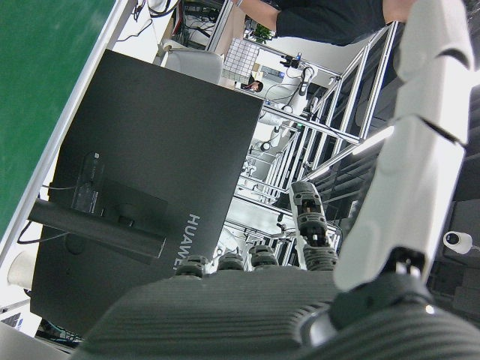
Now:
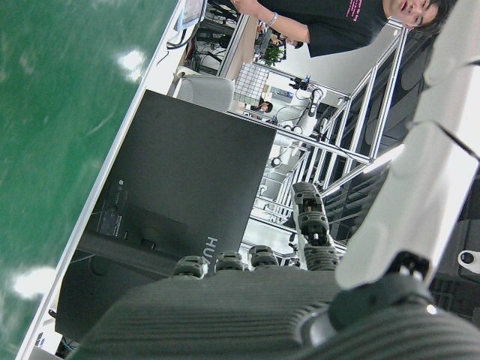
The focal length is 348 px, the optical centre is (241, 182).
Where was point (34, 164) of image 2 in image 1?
out of view
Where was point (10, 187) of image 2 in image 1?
out of view
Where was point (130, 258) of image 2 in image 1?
[105, 236]
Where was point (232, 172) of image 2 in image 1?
[215, 146]
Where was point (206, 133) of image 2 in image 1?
[188, 104]
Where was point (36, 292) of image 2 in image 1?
out of view
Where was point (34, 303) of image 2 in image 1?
out of view
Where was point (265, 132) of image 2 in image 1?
[250, 103]
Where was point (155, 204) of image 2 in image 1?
[133, 179]
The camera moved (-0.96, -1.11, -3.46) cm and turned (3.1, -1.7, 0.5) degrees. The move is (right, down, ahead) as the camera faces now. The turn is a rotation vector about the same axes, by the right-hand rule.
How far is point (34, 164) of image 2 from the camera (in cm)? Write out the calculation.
In image 1: out of view, so can't triangulate
Depth by eye ≈ 18.3 cm
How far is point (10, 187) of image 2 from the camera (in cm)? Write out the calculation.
In image 1: out of view, so can't triangulate
Depth by eye ≈ 17.1 cm
